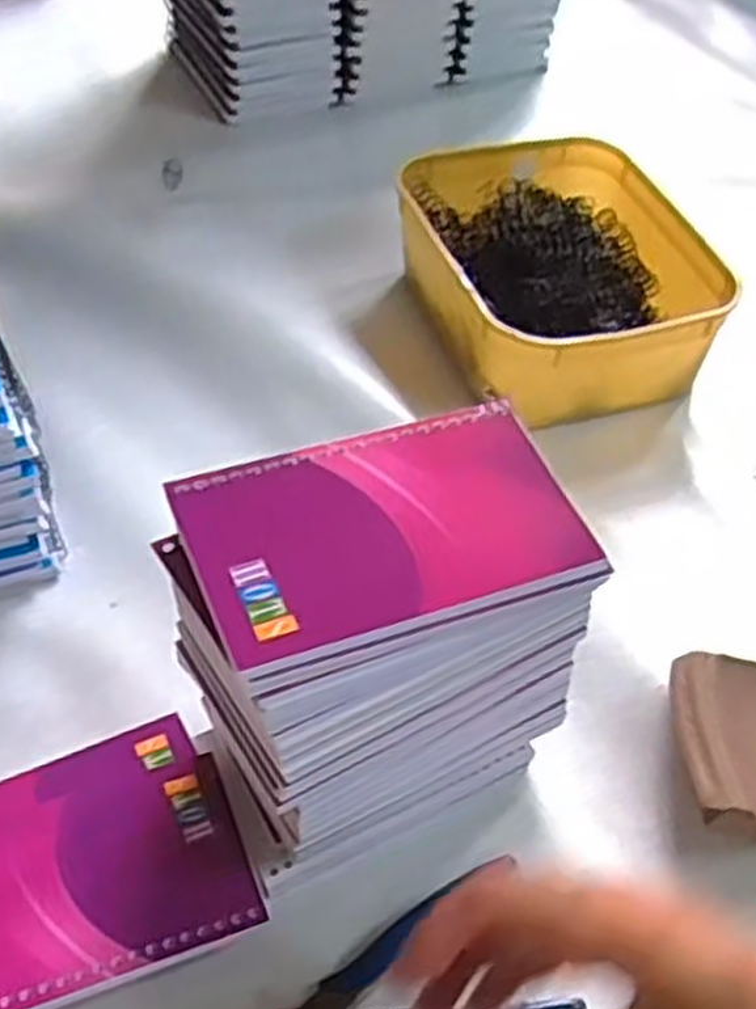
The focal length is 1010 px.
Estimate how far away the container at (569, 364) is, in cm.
62.2
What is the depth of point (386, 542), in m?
0.339
